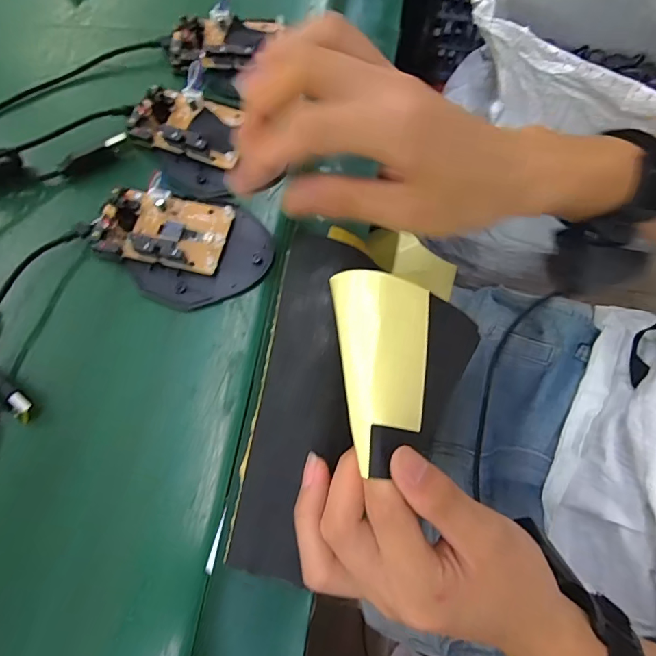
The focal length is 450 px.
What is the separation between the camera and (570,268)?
0.28m

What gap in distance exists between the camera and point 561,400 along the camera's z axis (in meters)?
0.39

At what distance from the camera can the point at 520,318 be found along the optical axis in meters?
0.44

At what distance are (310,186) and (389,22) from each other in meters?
0.23

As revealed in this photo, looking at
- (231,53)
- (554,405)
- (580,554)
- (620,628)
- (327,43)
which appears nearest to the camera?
(327,43)

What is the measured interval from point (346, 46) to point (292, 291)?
120 millimetres

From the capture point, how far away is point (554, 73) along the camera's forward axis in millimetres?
358

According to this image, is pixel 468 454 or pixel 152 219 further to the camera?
pixel 468 454

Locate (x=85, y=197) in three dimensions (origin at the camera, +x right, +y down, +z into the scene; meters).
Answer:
(-0.159, -0.086, 0.295)

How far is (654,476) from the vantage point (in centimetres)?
28.8

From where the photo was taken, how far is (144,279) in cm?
27.2

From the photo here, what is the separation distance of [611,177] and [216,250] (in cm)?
22.4

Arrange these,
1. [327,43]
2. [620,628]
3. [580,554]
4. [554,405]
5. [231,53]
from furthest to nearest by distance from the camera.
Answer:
[554,405] > [580,554] > [231,53] > [620,628] > [327,43]

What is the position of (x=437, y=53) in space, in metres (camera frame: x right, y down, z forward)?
(0.206, -0.519, 0.848)

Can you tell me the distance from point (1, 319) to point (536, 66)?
430 millimetres

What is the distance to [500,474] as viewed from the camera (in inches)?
14.93

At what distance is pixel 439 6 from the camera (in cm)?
77.1

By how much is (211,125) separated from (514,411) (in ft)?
1.11

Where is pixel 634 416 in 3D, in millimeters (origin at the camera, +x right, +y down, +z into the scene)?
(206, 60, 301)

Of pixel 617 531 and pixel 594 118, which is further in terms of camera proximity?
pixel 594 118

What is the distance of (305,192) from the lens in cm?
20.9

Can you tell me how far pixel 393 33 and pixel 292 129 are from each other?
210 millimetres

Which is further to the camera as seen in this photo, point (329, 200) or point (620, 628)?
point (620, 628)
